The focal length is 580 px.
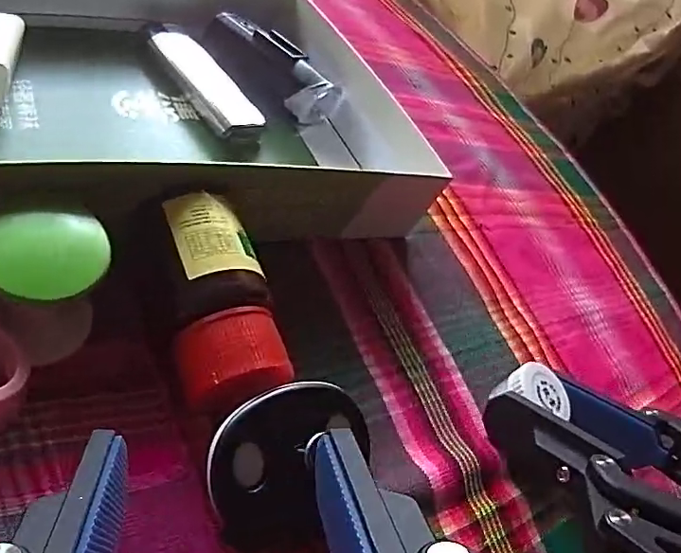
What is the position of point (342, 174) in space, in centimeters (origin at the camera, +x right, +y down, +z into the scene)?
(0.1, -3.2, 18.3)

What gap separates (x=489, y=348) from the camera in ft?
0.73

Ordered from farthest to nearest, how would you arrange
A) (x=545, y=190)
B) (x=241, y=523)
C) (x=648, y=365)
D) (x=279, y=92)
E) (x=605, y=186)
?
(x=605, y=186), (x=545, y=190), (x=648, y=365), (x=279, y=92), (x=241, y=523)

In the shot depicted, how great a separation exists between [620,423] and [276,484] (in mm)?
128

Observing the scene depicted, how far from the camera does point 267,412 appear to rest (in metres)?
0.13

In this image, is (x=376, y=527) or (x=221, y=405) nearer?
(x=376, y=527)

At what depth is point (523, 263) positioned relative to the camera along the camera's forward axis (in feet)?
0.91

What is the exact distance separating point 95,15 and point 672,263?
38.04 inches

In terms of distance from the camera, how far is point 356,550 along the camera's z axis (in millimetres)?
86

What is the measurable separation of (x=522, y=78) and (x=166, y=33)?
49.4 centimetres

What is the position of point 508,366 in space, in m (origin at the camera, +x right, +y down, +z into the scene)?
(0.067, 0.035, 0.223)

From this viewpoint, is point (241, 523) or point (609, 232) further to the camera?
point (609, 232)

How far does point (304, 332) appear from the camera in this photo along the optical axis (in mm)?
181

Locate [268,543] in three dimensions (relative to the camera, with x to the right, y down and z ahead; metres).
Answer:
(-0.015, 0.063, 0.127)

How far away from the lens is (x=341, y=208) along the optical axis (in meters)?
0.20

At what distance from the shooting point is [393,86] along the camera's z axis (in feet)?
1.10

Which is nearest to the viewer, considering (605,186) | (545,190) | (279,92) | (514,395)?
(514,395)

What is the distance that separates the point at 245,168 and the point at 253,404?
67 mm

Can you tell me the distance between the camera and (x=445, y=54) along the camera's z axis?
0.43 m

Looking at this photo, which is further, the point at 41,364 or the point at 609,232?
the point at 609,232

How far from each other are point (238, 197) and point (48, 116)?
0.263 ft

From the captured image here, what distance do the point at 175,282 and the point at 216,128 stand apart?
9.6cm

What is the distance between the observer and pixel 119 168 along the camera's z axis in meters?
0.14
